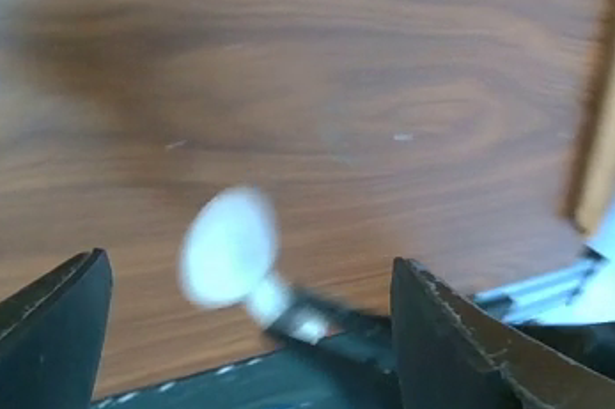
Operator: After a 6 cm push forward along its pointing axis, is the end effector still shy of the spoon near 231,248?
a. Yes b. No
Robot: b
